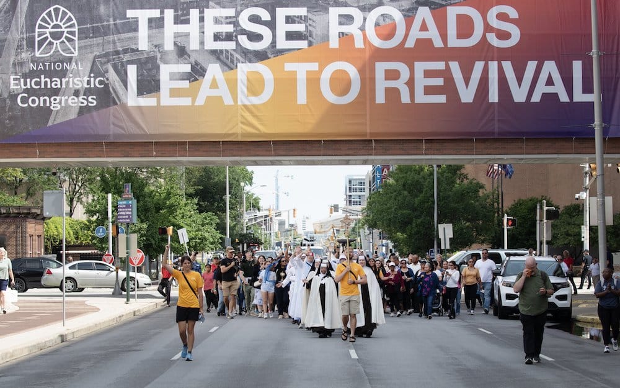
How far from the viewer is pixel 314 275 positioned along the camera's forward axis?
21188mm

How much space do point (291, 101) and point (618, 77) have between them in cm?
1089

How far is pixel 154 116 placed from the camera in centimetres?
2919

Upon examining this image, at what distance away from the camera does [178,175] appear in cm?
6700

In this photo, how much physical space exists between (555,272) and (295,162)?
9406mm

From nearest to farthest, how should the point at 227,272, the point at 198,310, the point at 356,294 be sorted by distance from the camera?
the point at 198,310 → the point at 356,294 → the point at 227,272

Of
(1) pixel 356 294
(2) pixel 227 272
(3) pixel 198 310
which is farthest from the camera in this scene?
(2) pixel 227 272

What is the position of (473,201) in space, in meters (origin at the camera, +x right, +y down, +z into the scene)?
(10.87, 0.49, 58.34)

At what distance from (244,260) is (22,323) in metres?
7.67

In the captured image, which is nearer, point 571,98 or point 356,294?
point 356,294

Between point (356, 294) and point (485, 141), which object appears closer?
point (356, 294)

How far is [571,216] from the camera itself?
6456 cm

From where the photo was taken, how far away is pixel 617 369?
14.0 m

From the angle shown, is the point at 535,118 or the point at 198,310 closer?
the point at 198,310

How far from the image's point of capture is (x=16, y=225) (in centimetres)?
5819

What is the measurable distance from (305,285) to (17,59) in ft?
47.8

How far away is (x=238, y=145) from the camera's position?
2917cm

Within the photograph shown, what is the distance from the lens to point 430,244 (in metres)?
59.2

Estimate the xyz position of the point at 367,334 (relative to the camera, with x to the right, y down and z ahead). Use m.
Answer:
(1.30, 3.15, 19.72)

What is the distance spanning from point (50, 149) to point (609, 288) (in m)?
19.5

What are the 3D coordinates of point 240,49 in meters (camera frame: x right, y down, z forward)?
(-2.33, -4.84, 29.36)

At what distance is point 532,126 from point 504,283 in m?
6.07

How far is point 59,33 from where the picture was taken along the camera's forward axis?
1182 inches
